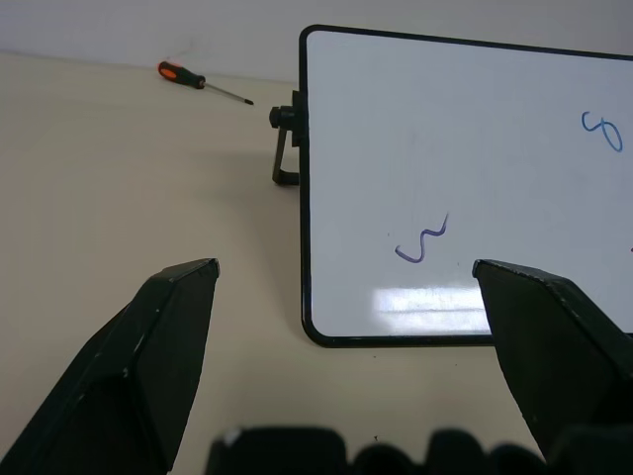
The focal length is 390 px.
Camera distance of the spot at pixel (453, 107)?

26.6cm

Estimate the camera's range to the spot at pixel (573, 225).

24.3cm

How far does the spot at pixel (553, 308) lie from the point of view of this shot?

7.1cm

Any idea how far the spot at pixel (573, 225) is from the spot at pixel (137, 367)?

26.6cm

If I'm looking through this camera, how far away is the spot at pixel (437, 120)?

26.1cm

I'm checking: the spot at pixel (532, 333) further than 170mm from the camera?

No

